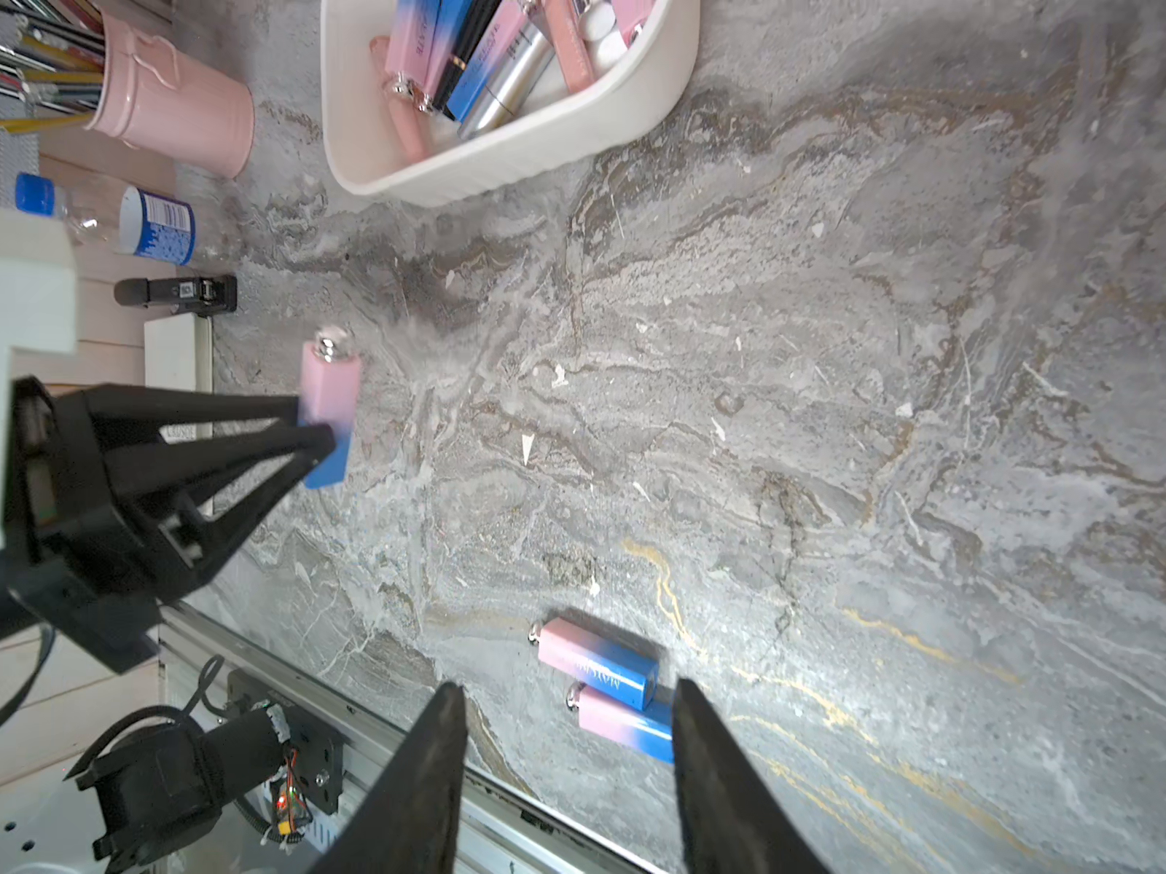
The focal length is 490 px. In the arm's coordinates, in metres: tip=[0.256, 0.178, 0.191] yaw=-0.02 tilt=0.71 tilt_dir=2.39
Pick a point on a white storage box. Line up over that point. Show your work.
White storage box: at (621, 107)
Where the gripper would land: (767, 537)
Gap right in the image ≈ -0.057 m
Gap up in the image ≈ 0.194 m
Image right, in the arm's axes = (cos(yaw), sin(yaw)) = (cos(-0.02), sin(-0.02)) = (1.000, -0.020)
Image up, in the arm's axes = (-sin(yaw), cos(yaw)) = (0.020, 1.000)
Move = gap right * image right + gap up * image up = -0.057 * (1.000, -0.020) + 0.194 * (0.020, 1.000) = (-0.053, 0.195) m
Goal = tip + move = (0.256, 0.178) + (-0.053, 0.195) = (0.203, 0.373) m
Length of the move = sqrt((-0.053)^2 + 0.195^2) = 0.202 m
Lined up to begin with (within 0.02 m)? 0.202 >= 0.02, so no
